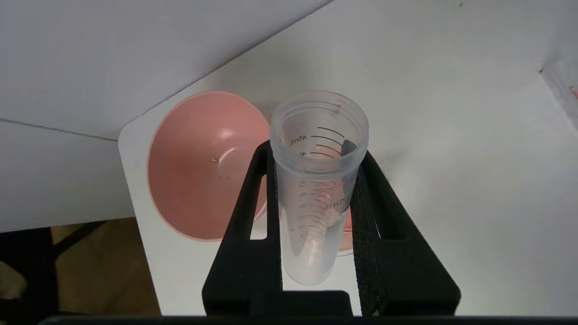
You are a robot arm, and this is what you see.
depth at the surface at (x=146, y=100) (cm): 39
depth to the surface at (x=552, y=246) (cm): 26
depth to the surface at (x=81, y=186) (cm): 55
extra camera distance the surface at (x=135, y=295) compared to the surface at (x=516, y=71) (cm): 105
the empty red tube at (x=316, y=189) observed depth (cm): 10
